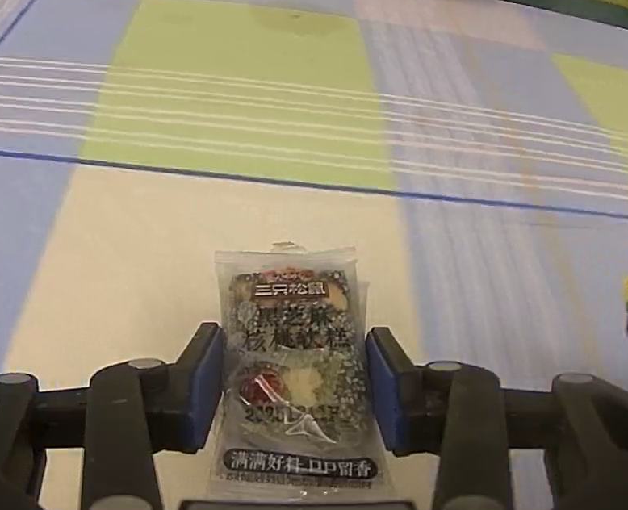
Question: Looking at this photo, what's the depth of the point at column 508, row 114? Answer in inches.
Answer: 13.5

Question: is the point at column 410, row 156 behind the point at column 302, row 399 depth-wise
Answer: yes

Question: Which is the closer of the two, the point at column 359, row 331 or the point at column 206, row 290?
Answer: point at column 359, row 331

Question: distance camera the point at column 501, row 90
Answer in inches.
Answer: 14.2

